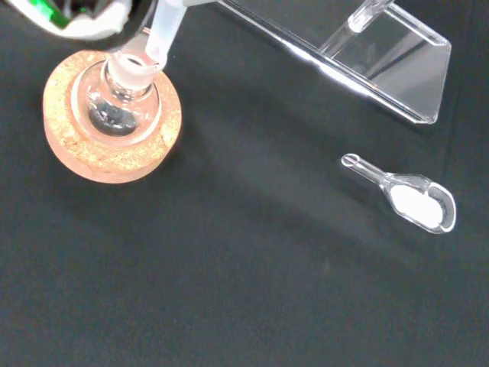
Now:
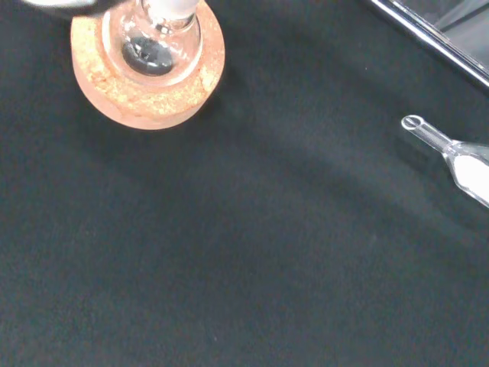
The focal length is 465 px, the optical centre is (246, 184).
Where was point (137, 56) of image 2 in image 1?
[103, 120]
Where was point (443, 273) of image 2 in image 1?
[391, 292]
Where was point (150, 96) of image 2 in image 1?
[117, 154]
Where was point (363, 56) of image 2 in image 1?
[303, 106]
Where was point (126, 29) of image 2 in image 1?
[92, 98]
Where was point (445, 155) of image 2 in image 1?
[381, 186]
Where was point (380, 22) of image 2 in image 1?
[316, 76]
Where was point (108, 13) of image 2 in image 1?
[75, 85]
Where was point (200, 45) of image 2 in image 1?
[159, 107]
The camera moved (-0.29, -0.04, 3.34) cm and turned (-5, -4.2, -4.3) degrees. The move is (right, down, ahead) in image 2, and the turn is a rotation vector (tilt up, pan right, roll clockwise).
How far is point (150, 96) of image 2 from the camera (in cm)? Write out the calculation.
Match in image 1: (117, 154)
Lens distortion: small
Corrected for the turn = (117, 154) rotated by (5, 4.2, 4.3) degrees = (156, 106)
Shift in y = 106 - 96 = 10 px
Pixels from centre = 106 - 184 = -78 px
Depth = (focal length * move down - pixels from centre * move ahead) / shift = (465 * (-0.04) - (-78) * 3.34) / 10 = (-18.6 - (-260.52)) / 10 = 241.92 / 10 = 24.2 cm
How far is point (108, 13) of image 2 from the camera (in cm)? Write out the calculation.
Match in image 1: (75, 85)
Lens distortion: small
Corrected for the turn = (75, 85) rotated by (5, 4.2, 4.3) degrees = (119, 33)
Shift in y = 33 - 13 = 20 px
Pixels from centre = 33 - 184 = -151 px
Depth = (focal length * move down - pixels from centre * move ahead) / shift = (465 * (-0.04) - (-151) * 3.34) / 20 = (-18.6 - (-504.34)) / 20 = 485.74 / 20 = 24.3 cm
